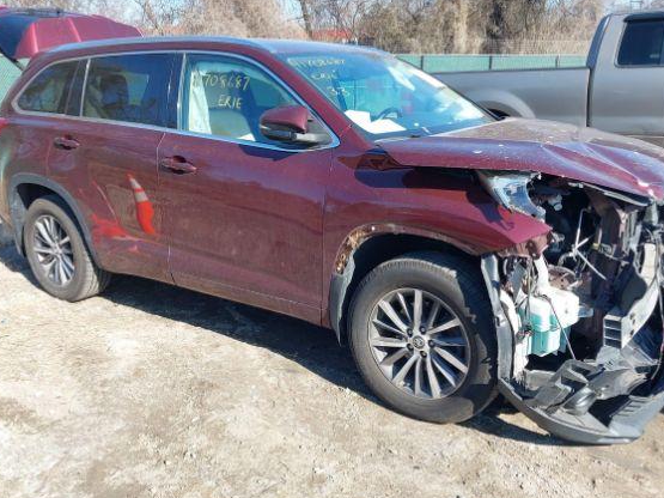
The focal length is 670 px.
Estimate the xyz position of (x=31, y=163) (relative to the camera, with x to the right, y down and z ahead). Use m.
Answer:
(-2.26, -0.64, 5.11)

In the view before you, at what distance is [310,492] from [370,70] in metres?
2.60

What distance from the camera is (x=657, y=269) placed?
338cm

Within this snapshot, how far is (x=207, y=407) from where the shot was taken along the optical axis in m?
3.73

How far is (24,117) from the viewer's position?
5.22m

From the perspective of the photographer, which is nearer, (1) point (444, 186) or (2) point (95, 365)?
(1) point (444, 186)

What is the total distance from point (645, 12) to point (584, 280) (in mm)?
4806

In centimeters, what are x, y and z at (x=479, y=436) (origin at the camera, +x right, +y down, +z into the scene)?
(75, 95, 341)

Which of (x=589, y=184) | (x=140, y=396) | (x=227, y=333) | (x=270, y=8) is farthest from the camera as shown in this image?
(x=270, y=8)

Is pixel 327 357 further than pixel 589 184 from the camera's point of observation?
Yes

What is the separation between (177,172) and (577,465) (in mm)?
2769

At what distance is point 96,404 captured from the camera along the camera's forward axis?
3.83 metres

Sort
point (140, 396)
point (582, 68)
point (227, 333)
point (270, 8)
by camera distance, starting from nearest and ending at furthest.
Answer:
point (140, 396) < point (227, 333) < point (582, 68) < point (270, 8)

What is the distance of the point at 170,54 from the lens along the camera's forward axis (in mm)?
4363

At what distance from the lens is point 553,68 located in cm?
722

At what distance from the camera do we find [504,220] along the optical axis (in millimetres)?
3029

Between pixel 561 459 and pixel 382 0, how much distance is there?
87.6ft

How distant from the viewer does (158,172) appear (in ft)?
14.0

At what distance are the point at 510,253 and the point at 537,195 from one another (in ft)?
1.38

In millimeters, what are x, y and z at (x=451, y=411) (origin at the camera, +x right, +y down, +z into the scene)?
(600, 813, 3373)

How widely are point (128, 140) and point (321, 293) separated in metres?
1.75

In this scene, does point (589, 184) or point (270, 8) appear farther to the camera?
point (270, 8)

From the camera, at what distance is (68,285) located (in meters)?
5.21
